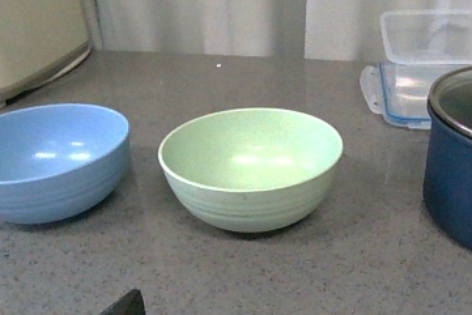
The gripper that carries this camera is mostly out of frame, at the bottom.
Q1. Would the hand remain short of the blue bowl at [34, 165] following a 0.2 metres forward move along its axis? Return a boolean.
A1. True

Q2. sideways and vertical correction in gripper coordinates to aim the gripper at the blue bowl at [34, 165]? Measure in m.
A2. Left 0.236 metres and down 0.131 metres

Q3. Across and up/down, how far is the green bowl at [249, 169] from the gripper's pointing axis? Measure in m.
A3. Left 0.057 metres and down 0.135 metres

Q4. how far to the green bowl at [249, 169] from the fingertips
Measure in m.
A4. 0.341 metres

